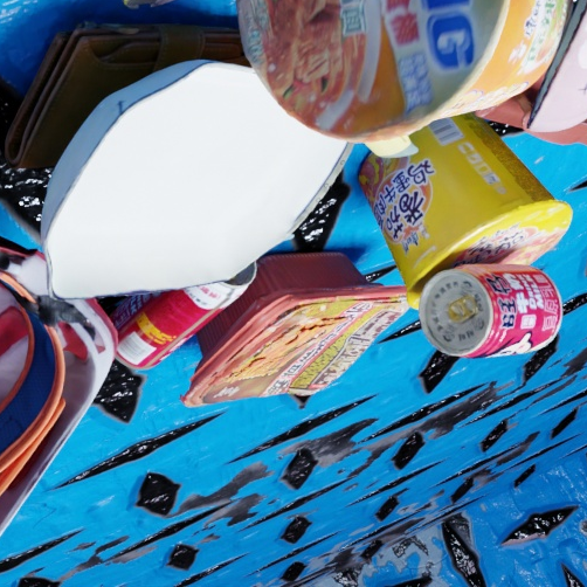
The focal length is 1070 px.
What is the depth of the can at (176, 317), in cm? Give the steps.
Edge pixels: (112, 316), (254, 276)
Real size ≈ 10.8 cm
Size in pixels = sqrt((254 - 112)^2 + (316 - 276)^2) = 148 px
Depth = focal length * real size / size in pixels = 1070 * 10.8 / 148 = 78.1 cm
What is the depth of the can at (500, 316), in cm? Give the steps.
Edge pixels: (419, 310), (563, 310)
Real size ≈ 10.4 cm
Size in pixels = 563 - 419 = 144 px
Depth = focal length * real size / size in pixels = 1070 * 10.4 / 144 = 77.3 cm
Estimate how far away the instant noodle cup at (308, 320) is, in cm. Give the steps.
Edge pixels: (187, 406), (342, 255)
Real size ≈ 18.7 cm
Size in pixels = sqrt((342 - 187)^2 + (406 - 255)^2) = 216 px
Depth = focal length * real size / size in pixels = 1070 * 18.7 / 216 = 92.6 cm
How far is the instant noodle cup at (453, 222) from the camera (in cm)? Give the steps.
Edge pixels: (400, 273), (567, 203)
Real size ≈ 13.9 cm
Size in pixels = sqrt((567 - 400)^2 + (273 - 203)^2) = 181 px
Depth = focal length * real size / size in pixels = 1070 * 13.9 / 181 = 82.2 cm
